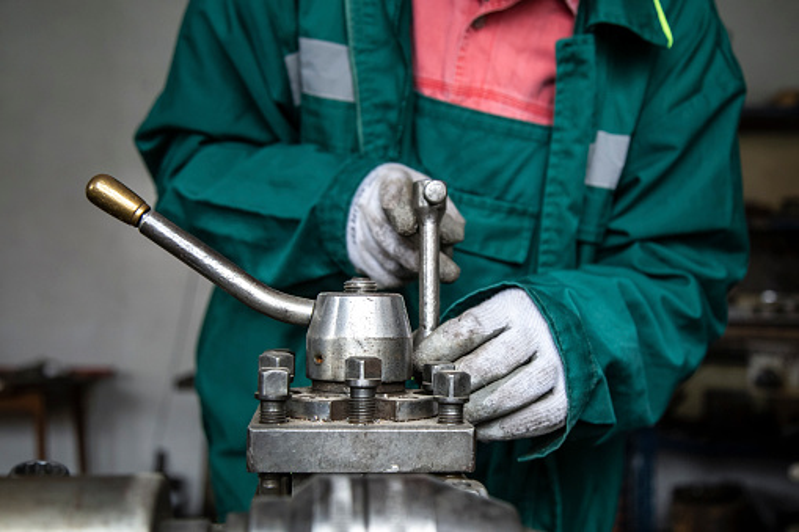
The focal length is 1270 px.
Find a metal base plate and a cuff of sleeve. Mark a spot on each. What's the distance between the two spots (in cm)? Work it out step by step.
Metal base plate: at (360, 446), depth ≈ 70.5 cm
Cuff of sleeve: at (569, 355), depth ≈ 84.1 cm
Difference in the image plane ≈ 14.0 cm
Depth difference = 84.1 − 70.5 = 13.6 cm
Total distance = √(difference in the image plane² + depth difference²) = √(14.0² + 13.6²) = 19.5 cm
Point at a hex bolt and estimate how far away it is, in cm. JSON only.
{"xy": [363, 388], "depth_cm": 71.1}
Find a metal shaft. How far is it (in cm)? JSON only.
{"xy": [197, 253], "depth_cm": 79.3}
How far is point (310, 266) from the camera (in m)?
0.96
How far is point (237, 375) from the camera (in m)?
1.07
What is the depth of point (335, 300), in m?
0.77
